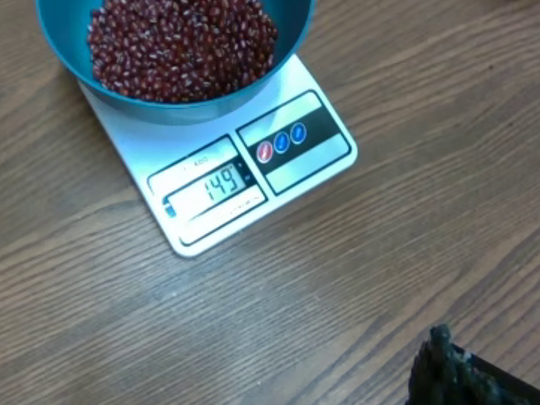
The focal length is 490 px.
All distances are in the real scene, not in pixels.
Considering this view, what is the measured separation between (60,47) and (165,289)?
0.172 metres

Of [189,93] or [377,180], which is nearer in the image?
[189,93]

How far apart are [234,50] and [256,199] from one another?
104 millimetres

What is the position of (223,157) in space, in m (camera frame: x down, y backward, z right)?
(-0.032, -0.344, -0.034)

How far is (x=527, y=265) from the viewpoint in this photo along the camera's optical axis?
1.240ft

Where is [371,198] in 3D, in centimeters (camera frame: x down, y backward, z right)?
(-0.4, -37.4, 7.3)

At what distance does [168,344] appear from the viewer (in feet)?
1.054

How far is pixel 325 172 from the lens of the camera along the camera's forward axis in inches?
14.13

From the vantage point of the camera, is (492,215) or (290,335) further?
(492,215)

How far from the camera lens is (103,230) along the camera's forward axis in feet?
1.099

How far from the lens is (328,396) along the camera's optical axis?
1.081 ft

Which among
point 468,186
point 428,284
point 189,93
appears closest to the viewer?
point 189,93

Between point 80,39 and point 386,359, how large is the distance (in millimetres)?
301

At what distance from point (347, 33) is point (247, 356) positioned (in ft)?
0.881

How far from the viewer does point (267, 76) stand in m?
0.272

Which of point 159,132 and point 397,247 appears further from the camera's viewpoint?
point 397,247

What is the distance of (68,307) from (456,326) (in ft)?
0.873

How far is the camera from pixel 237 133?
349 millimetres

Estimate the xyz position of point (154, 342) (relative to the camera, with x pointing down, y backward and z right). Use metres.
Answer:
(0.094, -0.320, -0.077)

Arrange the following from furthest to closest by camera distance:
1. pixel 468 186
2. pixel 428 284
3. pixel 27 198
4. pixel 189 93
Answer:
pixel 468 186, pixel 428 284, pixel 27 198, pixel 189 93

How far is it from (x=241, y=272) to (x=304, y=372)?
0.077 m

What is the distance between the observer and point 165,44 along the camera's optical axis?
31.9 centimetres

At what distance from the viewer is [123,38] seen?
1.055ft
